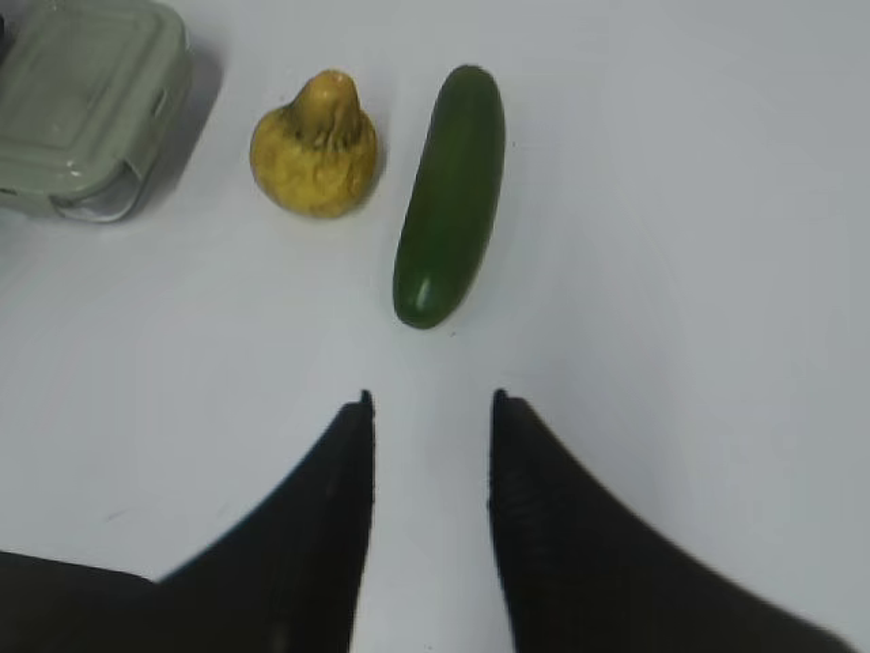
Question: In gripper coordinates, how is the lid offset from the fingertips? [centimeters] Count right and up and forward as positive.
Answer: (-18.4, 3.9, 29.9)

Question: From the fingertips, how far forward (along the gripper axis) is the cucumber? [centimeters]
Answer: 25.4

Question: Is the cucumber leftward or rightward of the gripper?
Answer: right

